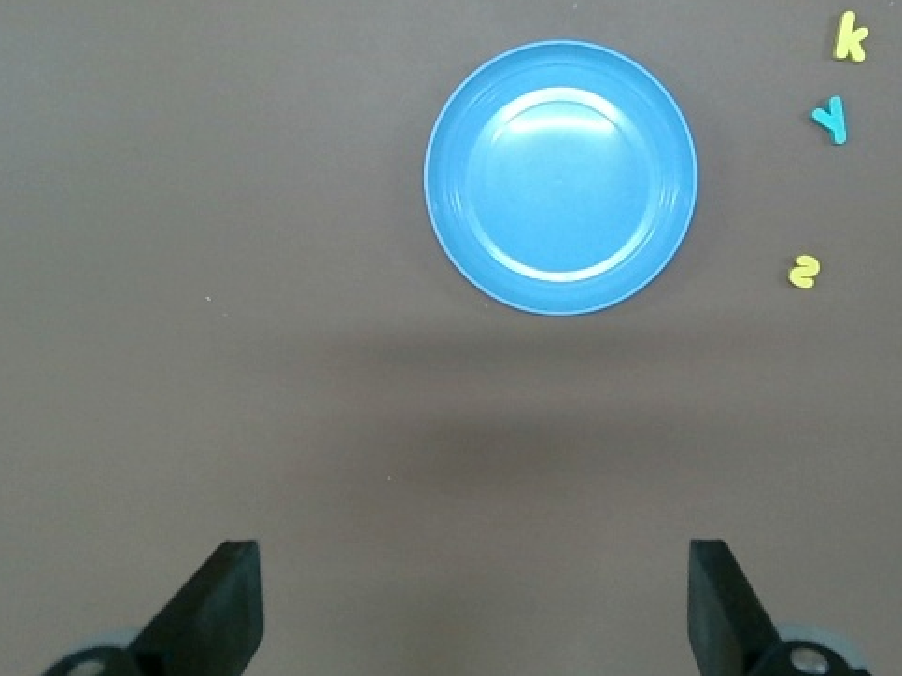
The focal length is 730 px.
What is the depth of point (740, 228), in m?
0.553
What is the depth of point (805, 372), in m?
0.568
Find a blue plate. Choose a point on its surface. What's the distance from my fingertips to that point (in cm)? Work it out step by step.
Where the fingertips would meet: pixel (477, 556), depth ≈ 16.4 cm
Blue plate: pixel (561, 154), depth ≈ 53.8 cm
Ahead = object depth - fingertip depth = 53.8 - 16.4 = 37.4 cm
Right of the fingertips ≈ 3.9 cm
Down from the fingertips ≈ -15.8 cm
Total distance = √(ahead² + right² + down²) = √(37.4² + 3.9² + (-15.8)²) = 40.8 cm
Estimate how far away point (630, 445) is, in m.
0.578
